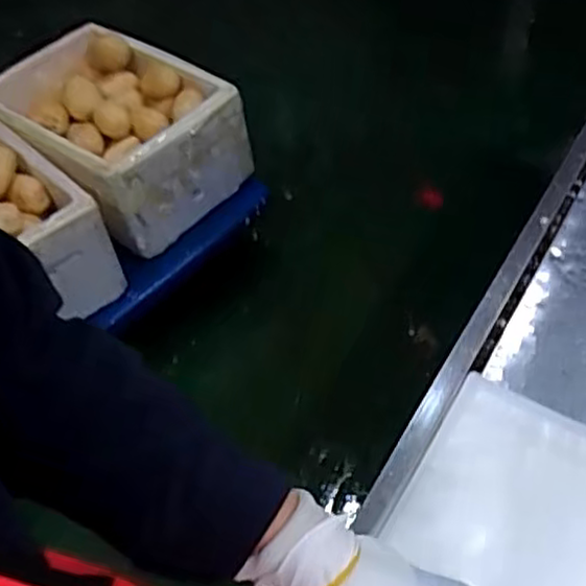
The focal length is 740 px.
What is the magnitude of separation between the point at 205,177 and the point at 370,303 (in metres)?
0.48

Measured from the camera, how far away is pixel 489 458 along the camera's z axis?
54.8 centimetres

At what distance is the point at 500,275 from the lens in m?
0.65

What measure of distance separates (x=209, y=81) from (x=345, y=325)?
61.7 cm

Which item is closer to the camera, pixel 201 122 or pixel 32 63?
pixel 201 122

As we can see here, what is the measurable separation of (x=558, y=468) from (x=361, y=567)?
0.816 feet

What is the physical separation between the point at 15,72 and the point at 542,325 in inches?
64.45

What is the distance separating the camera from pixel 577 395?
23.62 inches

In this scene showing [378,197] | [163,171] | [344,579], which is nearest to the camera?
[344,579]

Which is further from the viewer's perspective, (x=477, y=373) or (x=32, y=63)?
(x=32, y=63)

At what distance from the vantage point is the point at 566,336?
0.64 metres

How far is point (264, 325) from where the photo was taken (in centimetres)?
171.2

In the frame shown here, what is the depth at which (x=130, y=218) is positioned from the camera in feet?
5.13

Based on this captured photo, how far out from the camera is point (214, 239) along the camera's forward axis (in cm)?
173.7

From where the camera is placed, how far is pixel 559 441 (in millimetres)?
551

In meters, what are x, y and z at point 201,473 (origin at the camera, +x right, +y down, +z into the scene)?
(-0.044, 0.088, 0.366)

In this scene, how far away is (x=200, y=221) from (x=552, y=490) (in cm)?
128.7

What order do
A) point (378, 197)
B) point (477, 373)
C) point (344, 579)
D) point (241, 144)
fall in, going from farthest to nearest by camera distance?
point (378, 197) > point (241, 144) > point (477, 373) > point (344, 579)

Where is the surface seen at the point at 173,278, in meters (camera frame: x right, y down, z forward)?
(-0.263, -0.032, 1.693)

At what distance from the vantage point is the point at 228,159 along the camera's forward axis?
5.591 ft

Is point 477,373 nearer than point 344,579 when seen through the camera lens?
No

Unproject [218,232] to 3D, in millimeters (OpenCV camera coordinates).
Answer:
(-168, -139, 1735)

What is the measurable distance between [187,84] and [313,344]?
64.2 cm
